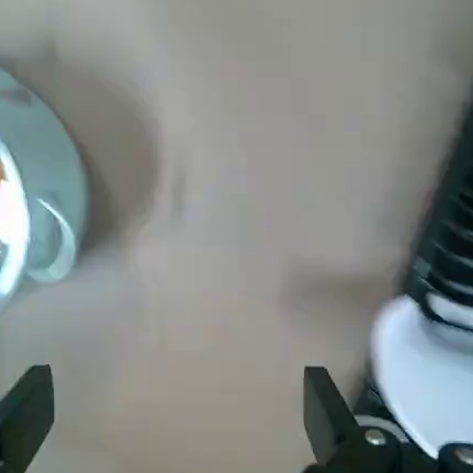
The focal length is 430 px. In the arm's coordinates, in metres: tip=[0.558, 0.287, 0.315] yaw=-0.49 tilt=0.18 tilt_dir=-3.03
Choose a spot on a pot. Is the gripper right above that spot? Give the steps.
Pot: at (47, 159)
Going straight down, the gripper lands at: (240, 211)
Error right in the image: about -0.179 m
Error up in the image: about 0.057 m
Image right, in the arm's axes = (cos(yaw), sin(yaw)) = (cos(-0.49), sin(-0.49)) = (0.882, -0.471)
Image up, in the arm's axes = (-sin(yaw), cos(yaw)) = (0.471, 0.882)
Move = error right * image right + error up * image up = -0.179 * (0.882, -0.471) + 0.057 * (0.471, 0.882) = (-0.131, 0.135) m
Goal = tip + move = (0.558, 0.287) + (-0.131, 0.135) = (0.427, 0.422) m
Length of the move = sqrt((-0.131)^2 + 0.135^2) = 0.188 m
Lined up (within 0.02 m)? 0.188 >= 0.02, so no
